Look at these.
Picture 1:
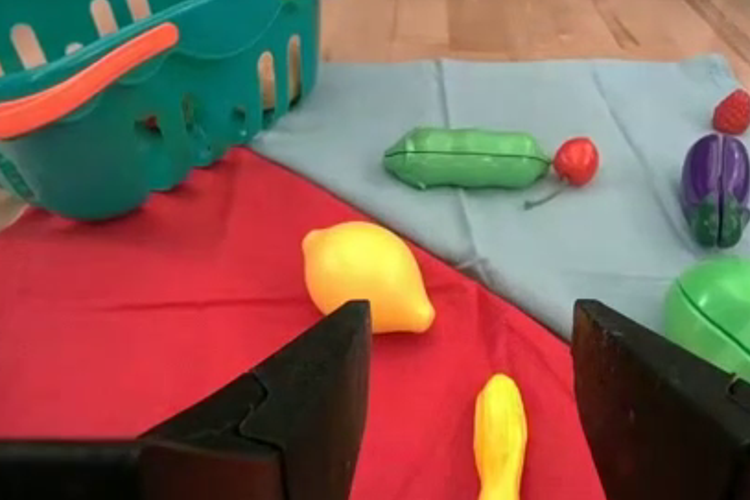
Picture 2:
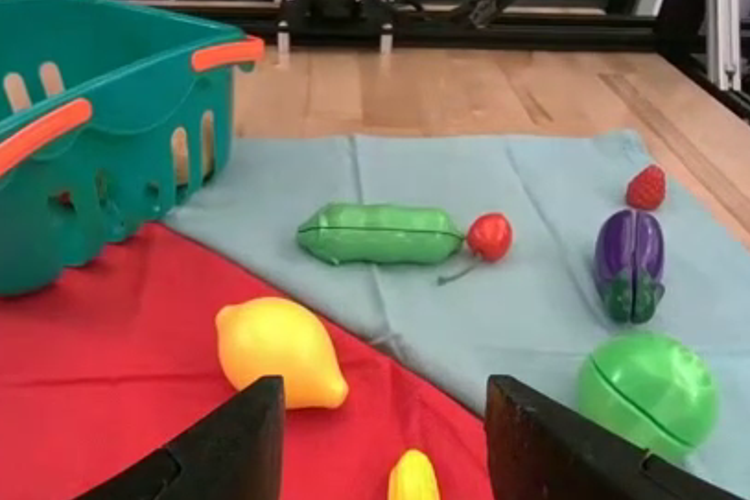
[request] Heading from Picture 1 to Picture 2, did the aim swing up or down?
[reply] up
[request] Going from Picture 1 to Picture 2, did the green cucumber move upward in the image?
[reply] no
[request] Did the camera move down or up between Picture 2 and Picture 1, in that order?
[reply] down
